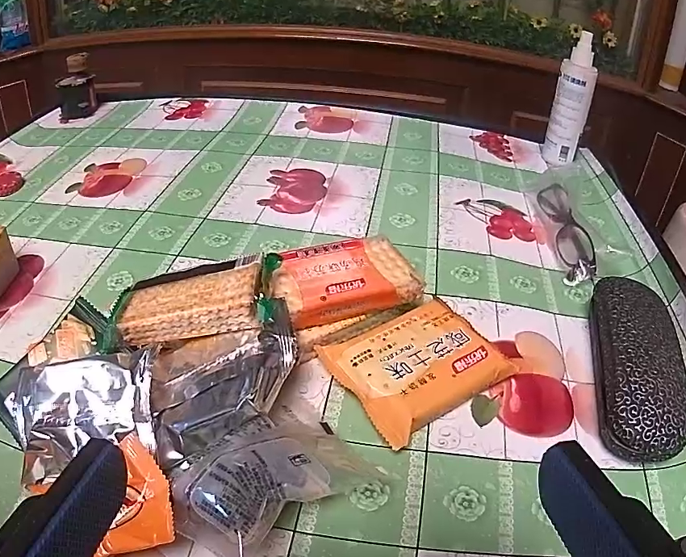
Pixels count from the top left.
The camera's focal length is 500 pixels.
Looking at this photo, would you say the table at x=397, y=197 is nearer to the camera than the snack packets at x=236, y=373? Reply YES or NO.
NO
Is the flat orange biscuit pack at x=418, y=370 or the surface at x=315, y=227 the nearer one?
the flat orange biscuit pack at x=418, y=370
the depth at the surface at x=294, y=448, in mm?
218 millimetres
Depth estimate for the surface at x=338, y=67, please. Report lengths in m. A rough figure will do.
1.22 metres
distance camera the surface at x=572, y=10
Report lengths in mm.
1122 millimetres
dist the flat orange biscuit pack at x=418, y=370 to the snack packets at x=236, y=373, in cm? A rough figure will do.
10 centimetres
